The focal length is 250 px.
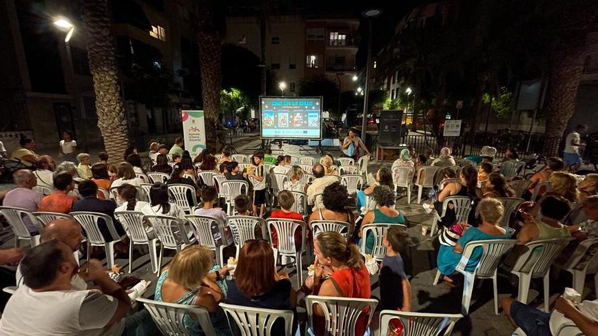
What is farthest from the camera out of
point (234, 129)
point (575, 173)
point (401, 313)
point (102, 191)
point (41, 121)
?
point (234, 129)

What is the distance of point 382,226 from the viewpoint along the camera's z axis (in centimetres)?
289

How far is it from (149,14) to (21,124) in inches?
564

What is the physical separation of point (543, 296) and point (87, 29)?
10.3m

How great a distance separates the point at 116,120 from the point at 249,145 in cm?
929

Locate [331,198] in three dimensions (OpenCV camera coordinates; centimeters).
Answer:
(42, 39, 316)

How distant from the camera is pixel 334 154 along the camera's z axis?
1281 cm

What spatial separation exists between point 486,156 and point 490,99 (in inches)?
332

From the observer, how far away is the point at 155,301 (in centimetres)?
164

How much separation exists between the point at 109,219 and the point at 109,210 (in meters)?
0.21

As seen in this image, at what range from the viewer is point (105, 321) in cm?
162

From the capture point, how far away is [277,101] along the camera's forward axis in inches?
401

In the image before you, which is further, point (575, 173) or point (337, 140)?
point (337, 140)

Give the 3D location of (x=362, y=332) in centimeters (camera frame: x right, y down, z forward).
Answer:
(49, 127, 189)

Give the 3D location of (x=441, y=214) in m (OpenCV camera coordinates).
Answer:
(2.40, 0.78, 4.13)

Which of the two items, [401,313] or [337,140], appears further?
[337,140]

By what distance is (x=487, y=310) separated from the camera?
2.83m

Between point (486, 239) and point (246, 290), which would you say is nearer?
point (246, 290)

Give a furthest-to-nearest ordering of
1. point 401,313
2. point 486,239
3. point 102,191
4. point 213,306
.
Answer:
1. point 102,191
2. point 486,239
3. point 213,306
4. point 401,313

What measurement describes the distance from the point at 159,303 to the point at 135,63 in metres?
20.8

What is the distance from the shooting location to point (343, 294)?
1.81 m

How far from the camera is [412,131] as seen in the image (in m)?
20.8

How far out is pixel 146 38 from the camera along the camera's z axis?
68.2 feet
